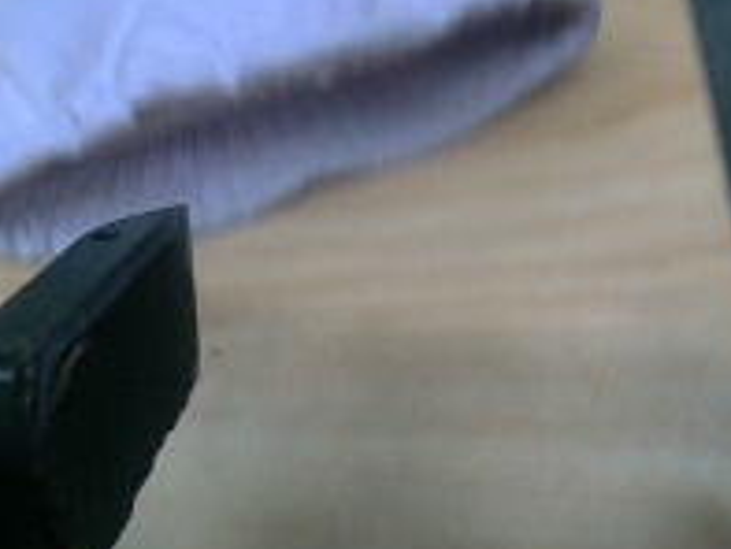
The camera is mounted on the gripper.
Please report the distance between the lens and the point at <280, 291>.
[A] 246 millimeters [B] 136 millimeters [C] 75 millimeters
[B] 136 millimeters
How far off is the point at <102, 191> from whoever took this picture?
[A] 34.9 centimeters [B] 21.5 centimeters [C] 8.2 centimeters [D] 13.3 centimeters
[D] 13.3 centimeters
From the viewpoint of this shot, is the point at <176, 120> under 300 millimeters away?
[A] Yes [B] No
[A] Yes
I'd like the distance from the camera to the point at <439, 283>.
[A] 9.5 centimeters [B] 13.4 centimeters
[B] 13.4 centimeters
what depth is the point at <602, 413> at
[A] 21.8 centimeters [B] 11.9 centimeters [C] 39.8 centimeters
[B] 11.9 centimeters
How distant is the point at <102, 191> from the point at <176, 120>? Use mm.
19 millimeters
